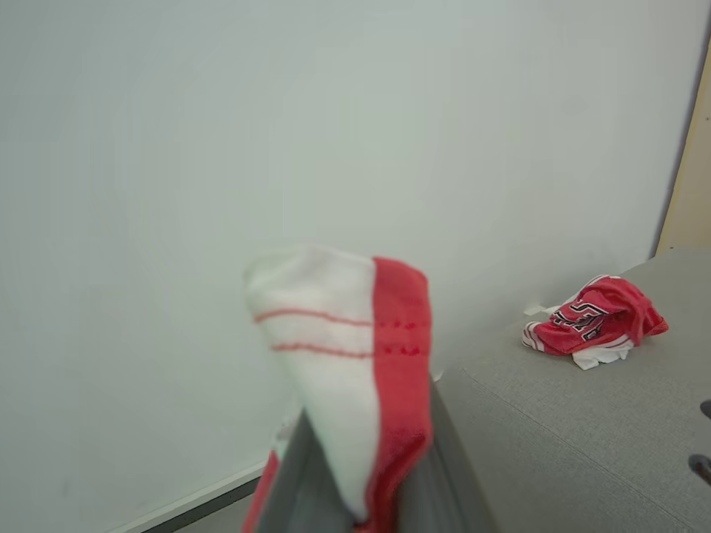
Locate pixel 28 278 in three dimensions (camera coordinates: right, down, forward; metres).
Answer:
(-0.442, 0.016, 0.485)

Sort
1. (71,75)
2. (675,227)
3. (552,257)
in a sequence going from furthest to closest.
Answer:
(675,227), (552,257), (71,75)

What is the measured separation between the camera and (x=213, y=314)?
2.057 ft

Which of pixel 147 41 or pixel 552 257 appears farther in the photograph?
pixel 552 257

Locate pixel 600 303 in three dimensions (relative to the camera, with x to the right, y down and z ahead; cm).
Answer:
(37.7, 5.6, 54.1)

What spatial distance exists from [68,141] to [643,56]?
148.1cm

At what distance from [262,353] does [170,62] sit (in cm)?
49.2

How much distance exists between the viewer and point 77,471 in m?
0.576

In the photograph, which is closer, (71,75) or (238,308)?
(71,75)

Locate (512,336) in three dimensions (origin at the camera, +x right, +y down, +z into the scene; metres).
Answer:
(0.296, 0.132, 0.669)

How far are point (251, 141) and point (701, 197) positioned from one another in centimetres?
167.4

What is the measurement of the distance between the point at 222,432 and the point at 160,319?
0.271 metres

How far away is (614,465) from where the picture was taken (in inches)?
16.60

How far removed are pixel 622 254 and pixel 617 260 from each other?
0.042m

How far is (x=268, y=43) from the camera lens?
0.565 meters

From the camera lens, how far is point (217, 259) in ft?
1.992

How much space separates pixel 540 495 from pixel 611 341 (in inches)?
10.18

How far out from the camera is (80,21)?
44.9 centimetres

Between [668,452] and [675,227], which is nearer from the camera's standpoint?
[668,452]

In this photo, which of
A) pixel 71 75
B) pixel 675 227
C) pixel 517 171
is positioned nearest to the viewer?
pixel 71 75

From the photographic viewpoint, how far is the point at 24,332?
19.52 inches

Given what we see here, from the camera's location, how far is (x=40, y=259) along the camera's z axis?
1.597 ft

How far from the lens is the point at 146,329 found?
577 millimetres
